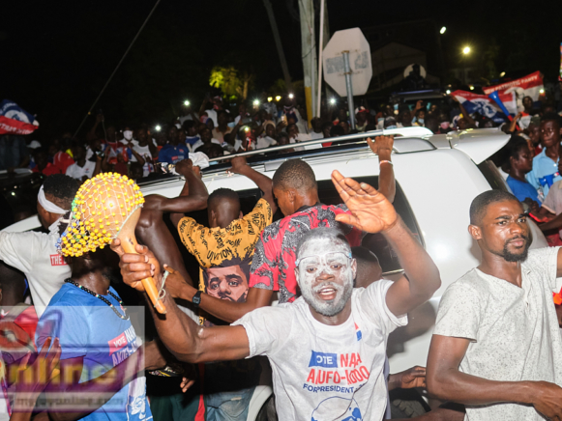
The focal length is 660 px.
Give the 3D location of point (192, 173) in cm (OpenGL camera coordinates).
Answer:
(-60, 25, -447)

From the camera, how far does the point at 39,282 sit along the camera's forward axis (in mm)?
3942

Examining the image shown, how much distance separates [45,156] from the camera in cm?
1282

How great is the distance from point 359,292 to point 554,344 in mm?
1010

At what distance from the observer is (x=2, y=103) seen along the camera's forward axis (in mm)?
11578

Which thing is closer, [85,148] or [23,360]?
[23,360]

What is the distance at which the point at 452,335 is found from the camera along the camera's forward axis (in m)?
3.00

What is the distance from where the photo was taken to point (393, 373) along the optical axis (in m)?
3.82

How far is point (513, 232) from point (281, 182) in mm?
1370

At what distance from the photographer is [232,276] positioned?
4.01 m

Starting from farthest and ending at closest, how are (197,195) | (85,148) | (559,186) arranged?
(85,148), (559,186), (197,195)

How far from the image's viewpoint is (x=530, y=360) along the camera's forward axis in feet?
10.2

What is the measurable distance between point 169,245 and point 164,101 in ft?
103

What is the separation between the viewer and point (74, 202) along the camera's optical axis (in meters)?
2.47

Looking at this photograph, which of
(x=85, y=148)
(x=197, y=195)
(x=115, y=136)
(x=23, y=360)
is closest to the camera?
(x=23, y=360)

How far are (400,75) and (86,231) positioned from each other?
65.2 m

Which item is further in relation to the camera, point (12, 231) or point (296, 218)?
point (12, 231)

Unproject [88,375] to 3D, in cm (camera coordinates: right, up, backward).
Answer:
(-81, -69, -279)

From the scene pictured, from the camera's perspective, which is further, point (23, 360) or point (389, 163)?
point (389, 163)

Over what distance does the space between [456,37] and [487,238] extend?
7064 cm

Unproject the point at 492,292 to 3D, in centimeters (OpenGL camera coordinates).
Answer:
(98, -38, -308)

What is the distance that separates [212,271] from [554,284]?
1.92m

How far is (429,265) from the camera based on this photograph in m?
2.70
